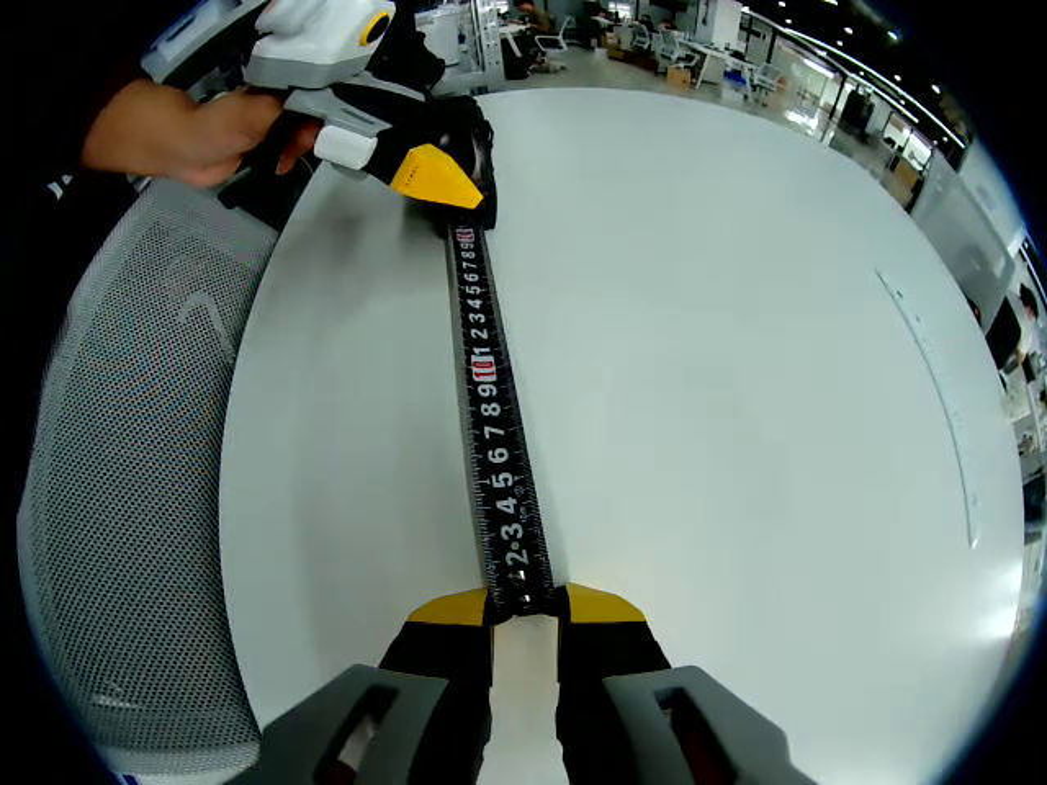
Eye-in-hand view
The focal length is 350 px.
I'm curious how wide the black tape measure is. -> Approx. 2.1cm
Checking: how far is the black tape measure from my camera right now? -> Approx. 11.6cm
